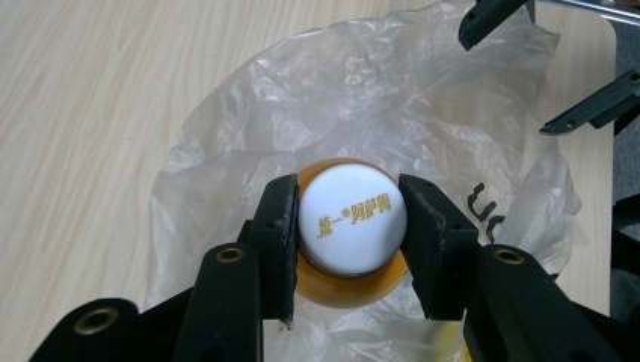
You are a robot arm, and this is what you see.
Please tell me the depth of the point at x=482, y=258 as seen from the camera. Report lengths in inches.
2.7
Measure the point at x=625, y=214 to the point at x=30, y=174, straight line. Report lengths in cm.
67.0
